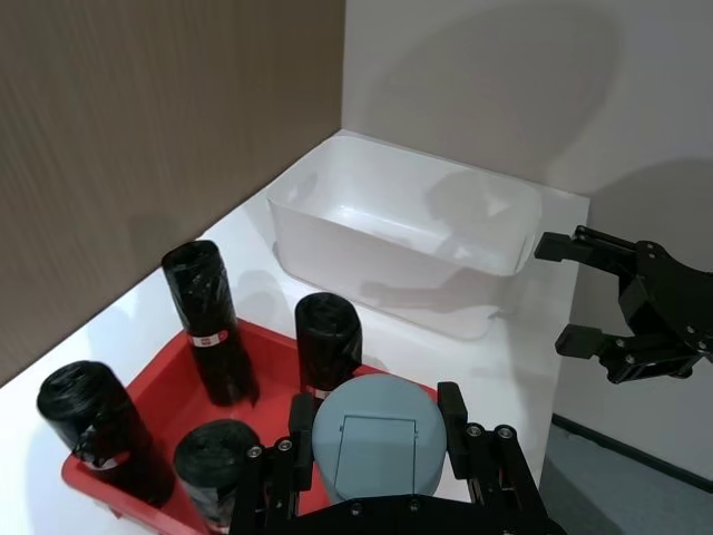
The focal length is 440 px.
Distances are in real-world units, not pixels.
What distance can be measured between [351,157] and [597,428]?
90.2 centimetres

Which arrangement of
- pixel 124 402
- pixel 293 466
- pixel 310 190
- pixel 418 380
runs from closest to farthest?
pixel 293 466 → pixel 124 402 → pixel 418 380 → pixel 310 190

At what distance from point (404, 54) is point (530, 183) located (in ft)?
1.042

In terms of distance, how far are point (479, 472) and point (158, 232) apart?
509 millimetres

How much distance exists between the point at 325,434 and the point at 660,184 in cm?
74.0

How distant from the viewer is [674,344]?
0.225 metres

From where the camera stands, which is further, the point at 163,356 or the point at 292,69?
the point at 292,69

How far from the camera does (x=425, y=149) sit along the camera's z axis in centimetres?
84.5

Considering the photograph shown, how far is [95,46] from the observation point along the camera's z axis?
1.295 ft

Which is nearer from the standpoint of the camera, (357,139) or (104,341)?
(104,341)

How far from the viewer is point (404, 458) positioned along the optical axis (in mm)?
155

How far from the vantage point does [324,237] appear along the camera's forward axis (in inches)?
19.03

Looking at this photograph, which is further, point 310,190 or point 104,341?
point 310,190

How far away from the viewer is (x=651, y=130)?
2.136ft

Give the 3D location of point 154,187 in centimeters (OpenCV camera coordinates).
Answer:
(-24.2, -8.6, 51.6)

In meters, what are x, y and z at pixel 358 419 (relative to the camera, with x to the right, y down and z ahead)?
(0.000, 0.059, 0.164)

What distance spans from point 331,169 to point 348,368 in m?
0.383

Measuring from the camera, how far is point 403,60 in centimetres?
76.7

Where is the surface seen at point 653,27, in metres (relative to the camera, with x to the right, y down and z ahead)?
(0.394, -0.313, 0.582)

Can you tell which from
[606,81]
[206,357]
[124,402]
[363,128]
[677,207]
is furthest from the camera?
[363,128]

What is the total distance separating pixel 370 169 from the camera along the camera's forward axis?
24.94 inches

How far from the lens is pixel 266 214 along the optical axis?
26.24 inches

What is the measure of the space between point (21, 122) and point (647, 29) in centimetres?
73.3
